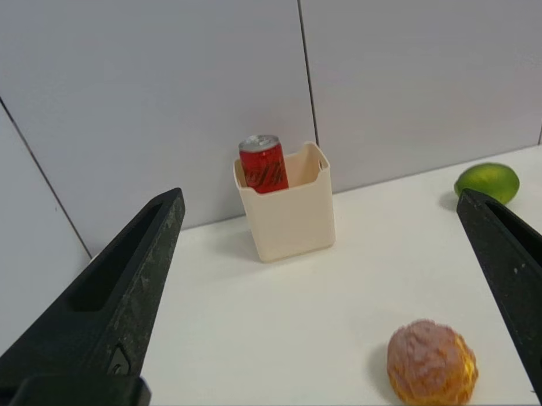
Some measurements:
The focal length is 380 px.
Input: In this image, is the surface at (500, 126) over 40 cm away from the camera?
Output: Yes
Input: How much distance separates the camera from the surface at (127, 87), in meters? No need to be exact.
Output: 0.51 m or so.
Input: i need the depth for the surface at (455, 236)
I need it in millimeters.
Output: Looks like 475 mm.
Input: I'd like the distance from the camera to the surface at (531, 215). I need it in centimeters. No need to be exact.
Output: Its depth is about 48 cm.
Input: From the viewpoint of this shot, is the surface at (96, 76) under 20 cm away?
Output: No
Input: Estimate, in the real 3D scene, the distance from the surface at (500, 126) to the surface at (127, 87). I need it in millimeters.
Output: 590 mm
